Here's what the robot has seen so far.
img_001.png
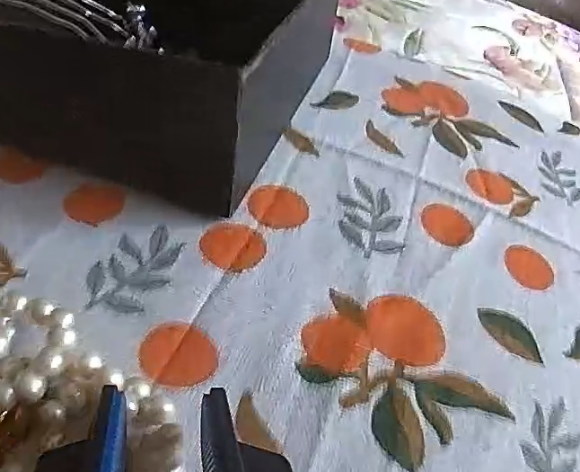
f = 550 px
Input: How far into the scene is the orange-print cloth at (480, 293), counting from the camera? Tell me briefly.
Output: Approximately 179mm.
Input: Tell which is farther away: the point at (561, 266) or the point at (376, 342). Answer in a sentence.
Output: The point at (561, 266), it's more distant.
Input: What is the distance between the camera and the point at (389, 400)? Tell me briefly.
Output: Roughly 147mm from the viewpoint.
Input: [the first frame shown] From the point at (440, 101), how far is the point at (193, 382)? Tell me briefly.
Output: Around 185mm.
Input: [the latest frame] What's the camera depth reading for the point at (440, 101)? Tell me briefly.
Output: 257mm, roughly.
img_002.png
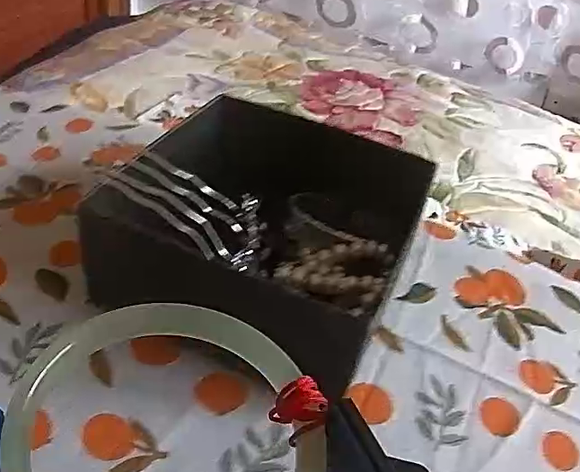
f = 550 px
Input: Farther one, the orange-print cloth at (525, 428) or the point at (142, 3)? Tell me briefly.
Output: The point at (142, 3), I'd say.
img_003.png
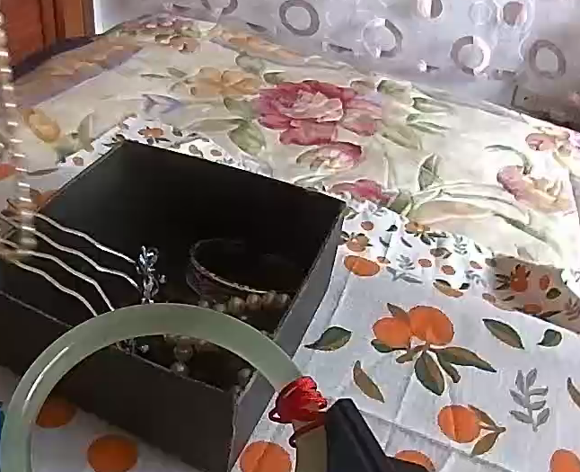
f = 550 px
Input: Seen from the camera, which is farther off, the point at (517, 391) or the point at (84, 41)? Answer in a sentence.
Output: The point at (84, 41) sits farther back.
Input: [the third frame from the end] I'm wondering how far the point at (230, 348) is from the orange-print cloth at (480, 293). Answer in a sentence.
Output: I get 87mm.
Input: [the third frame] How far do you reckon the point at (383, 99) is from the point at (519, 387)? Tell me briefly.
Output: Just about 1008mm.
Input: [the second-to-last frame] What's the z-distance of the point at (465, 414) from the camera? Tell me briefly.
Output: Looks like 228mm.
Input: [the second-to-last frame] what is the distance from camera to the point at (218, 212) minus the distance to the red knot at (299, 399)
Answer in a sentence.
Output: The gap is 138mm.
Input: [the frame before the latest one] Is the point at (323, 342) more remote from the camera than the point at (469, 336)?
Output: no
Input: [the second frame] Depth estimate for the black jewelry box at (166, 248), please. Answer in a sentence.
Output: The black jewelry box at (166, 248) sits about 202mm away.
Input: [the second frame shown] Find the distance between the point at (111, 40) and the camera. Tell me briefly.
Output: Approximately 1117mm.
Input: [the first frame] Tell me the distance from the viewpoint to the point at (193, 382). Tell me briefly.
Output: Looks like 141mm.
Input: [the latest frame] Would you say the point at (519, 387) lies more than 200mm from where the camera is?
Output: yes
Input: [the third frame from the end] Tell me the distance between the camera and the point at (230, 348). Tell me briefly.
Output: Depth: 150mm.
